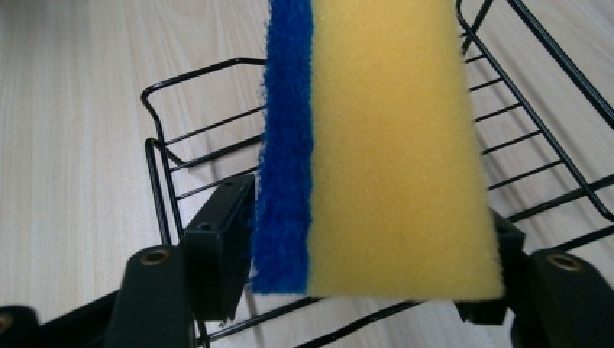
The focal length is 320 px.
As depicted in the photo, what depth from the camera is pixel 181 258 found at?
0.067 m

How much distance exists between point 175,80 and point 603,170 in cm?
24.7

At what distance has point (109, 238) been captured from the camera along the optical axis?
0.201 m

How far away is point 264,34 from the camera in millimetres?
245

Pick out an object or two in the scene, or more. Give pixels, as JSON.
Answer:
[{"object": "black wire rack", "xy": [155, 145]}]

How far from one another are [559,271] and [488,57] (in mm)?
151

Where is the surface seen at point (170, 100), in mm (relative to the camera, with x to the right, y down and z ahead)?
(-101, -54, 233)

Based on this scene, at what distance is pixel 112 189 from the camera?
213mm

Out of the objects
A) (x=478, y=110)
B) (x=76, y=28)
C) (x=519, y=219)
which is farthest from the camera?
(x=76, y=28)

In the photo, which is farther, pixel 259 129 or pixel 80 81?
pixel 80 81

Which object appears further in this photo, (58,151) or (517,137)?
(58,151)

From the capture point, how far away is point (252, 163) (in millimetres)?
206

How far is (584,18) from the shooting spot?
0.215m

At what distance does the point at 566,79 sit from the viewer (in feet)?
0.661

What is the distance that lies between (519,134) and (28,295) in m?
0.320

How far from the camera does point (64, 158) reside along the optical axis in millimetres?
226

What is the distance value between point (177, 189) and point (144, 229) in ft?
0.106

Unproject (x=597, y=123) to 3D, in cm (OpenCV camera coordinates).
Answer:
(17.7, -3.0, 19.0)
